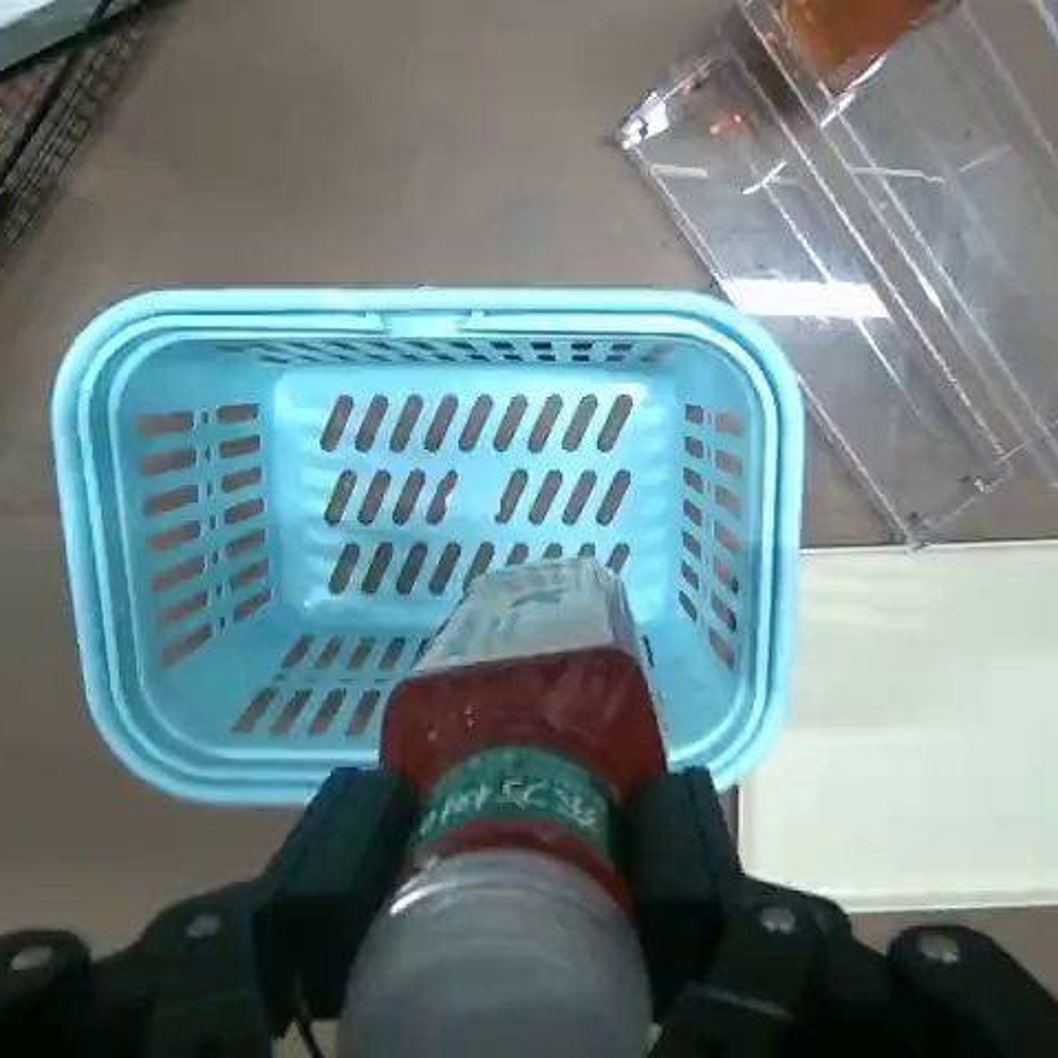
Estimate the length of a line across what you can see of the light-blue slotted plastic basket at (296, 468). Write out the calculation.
Actual span: about 31.9 cm
Edge pixels: (67, 546), (796, 546)
Span in the image = 796 - 67 = 729 px
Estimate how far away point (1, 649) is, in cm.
57.2
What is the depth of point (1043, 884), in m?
0.600
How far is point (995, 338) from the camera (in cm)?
52.5
